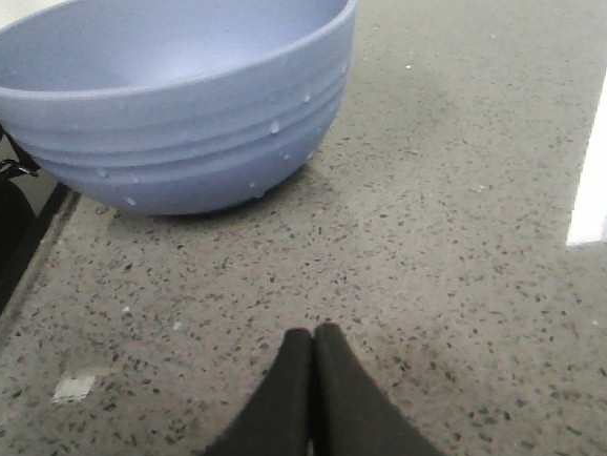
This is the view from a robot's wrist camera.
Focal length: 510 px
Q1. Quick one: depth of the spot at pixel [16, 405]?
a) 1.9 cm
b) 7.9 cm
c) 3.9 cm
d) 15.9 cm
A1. d

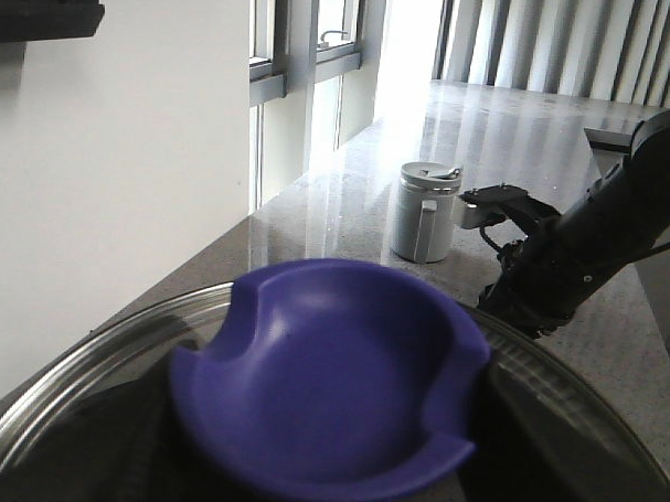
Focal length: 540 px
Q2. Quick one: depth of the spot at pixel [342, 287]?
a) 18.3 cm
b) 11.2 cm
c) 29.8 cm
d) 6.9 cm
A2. b

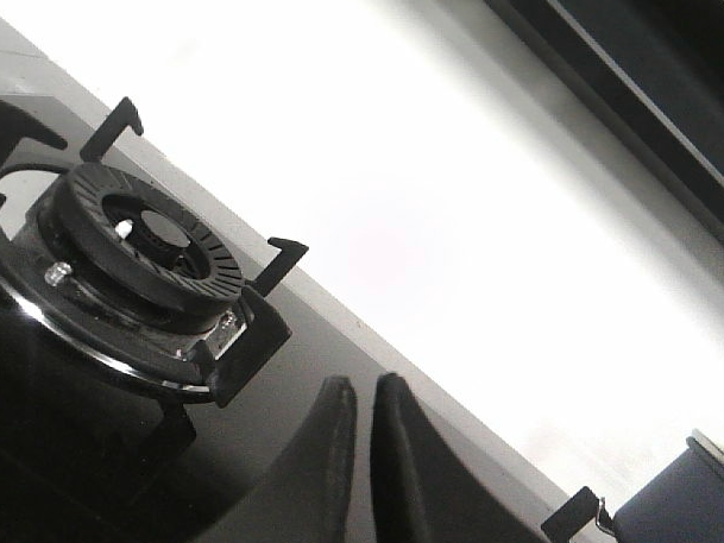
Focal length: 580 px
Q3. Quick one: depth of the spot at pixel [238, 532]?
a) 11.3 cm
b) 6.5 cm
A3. b

